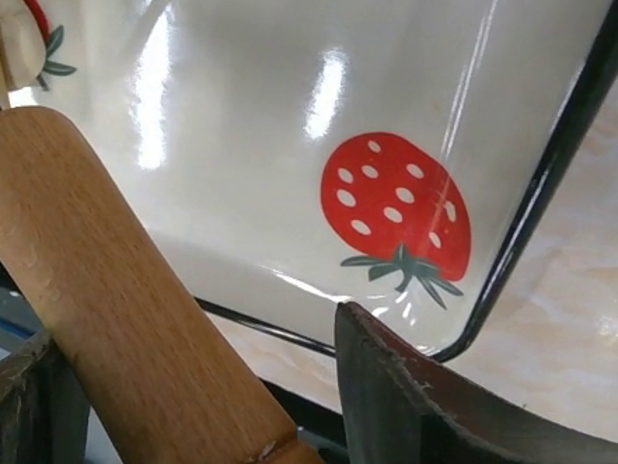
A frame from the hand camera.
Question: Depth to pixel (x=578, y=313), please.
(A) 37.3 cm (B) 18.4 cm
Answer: (B)

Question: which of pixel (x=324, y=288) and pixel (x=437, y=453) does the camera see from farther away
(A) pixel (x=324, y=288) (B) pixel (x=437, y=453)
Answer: (A)

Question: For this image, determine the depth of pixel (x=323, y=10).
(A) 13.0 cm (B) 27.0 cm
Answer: (A)

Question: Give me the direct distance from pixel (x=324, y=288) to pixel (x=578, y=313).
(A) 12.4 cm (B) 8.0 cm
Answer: (B)

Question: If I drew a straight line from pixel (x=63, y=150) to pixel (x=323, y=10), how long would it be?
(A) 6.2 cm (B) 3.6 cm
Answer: (A)

